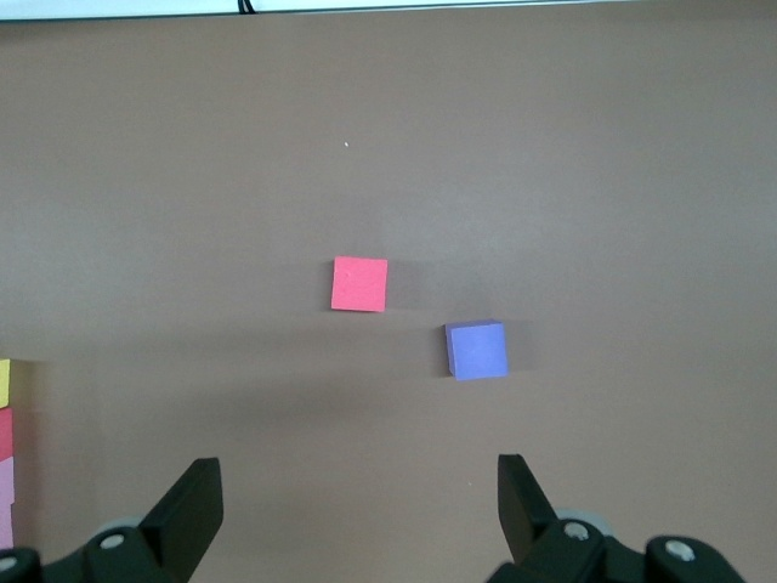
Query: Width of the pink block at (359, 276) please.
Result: I'd say 57 mm.
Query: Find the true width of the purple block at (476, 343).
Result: I'd estimate 64 mm.
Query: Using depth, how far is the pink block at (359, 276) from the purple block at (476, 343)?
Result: Close to 150 mm.
